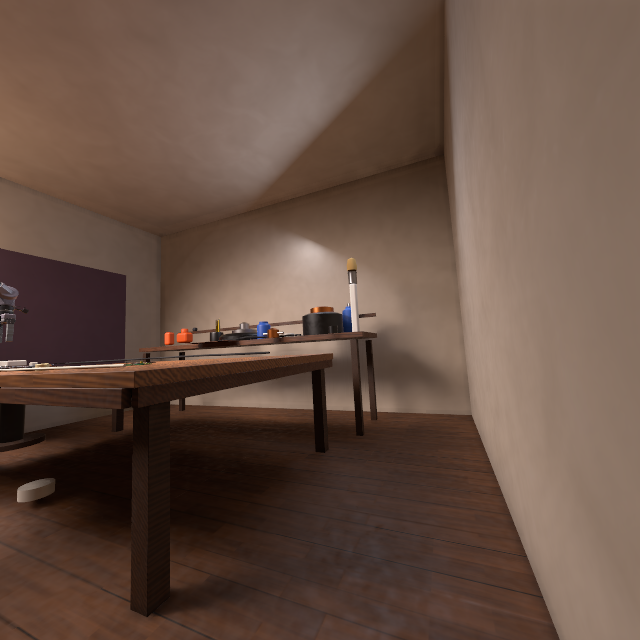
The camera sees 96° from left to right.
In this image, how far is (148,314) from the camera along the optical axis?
488.0 centimetres

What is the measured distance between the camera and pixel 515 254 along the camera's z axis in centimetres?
80.0

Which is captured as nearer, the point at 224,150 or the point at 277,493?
the point at 277,493

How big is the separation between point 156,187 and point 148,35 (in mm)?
2004

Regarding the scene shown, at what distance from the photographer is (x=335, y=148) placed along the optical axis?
3.17 meters

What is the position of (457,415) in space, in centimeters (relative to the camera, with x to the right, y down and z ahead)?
(148.1, 102.9, 306.6)

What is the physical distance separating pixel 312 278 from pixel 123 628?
136.29 inches

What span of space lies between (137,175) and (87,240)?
1466 millimetres

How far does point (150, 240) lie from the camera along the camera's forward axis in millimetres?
5040

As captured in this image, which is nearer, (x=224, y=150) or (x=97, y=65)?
(x=97, y=65)

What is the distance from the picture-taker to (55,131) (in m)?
2.73

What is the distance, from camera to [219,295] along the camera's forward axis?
457.2cm

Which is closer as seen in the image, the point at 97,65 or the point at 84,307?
the point at 97,65

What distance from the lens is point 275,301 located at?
4142mm

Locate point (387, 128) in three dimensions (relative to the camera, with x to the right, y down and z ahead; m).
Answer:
(0.692, -1.965, 2.919)

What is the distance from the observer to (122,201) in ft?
13.11

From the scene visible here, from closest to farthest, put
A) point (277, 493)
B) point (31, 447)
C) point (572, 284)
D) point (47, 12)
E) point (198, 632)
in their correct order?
1. point (572, 284)
2. point (198, 632)
3. point (277, 493)
4. point (47, 12)
5. point (31, 447)

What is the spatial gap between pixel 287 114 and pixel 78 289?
138.36 inches

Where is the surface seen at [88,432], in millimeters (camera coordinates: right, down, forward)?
(-2598, 1263, 3193)

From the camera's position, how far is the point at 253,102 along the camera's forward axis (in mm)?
2532

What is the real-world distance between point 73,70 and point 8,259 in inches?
91.10

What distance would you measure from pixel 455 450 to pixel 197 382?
6.263 feet

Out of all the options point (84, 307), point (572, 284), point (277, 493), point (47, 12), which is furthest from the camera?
point (84, 307)
